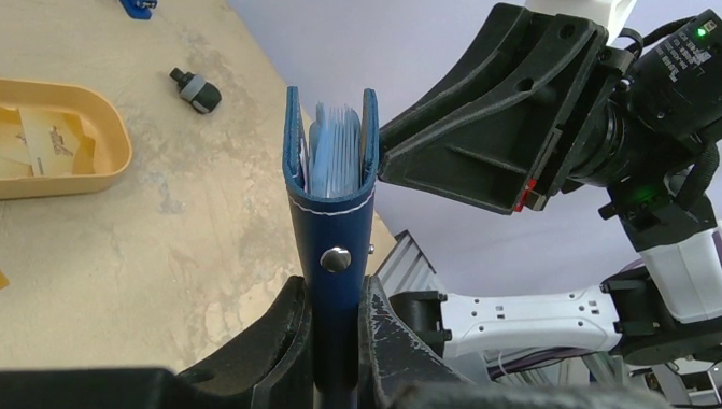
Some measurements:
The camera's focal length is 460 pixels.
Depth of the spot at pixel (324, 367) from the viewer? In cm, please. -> 12.8
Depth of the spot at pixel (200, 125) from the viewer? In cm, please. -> 60.9
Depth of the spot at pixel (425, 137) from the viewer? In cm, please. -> 20.8
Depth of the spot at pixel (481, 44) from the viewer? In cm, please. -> 24.6
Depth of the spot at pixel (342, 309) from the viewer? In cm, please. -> 11.6
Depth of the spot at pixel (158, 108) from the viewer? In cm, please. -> 57.1
